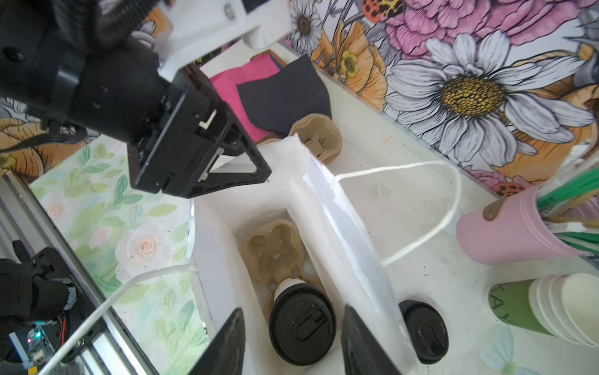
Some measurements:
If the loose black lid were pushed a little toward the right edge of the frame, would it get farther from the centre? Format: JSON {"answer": "yes"}
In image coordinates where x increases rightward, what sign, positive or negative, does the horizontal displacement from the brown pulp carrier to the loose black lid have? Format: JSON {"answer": "positive"}
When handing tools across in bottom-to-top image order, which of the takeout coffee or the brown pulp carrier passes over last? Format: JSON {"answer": "the brown pulp carrier"}
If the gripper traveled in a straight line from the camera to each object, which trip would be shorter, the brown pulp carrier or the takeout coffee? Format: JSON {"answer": "the takeout coffee"}
